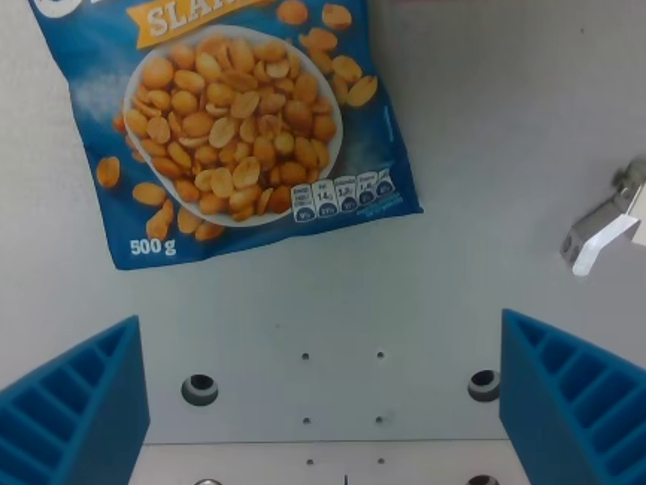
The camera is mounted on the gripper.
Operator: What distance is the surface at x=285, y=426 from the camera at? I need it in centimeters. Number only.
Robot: 38.9
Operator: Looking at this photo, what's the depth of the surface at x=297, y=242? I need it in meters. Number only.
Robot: 0.356
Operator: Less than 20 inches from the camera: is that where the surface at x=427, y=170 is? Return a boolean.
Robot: true
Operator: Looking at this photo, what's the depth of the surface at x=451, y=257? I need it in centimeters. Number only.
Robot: 36.2
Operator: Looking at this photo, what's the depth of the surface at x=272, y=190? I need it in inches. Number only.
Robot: 13.2
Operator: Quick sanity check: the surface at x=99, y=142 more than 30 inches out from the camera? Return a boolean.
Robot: false
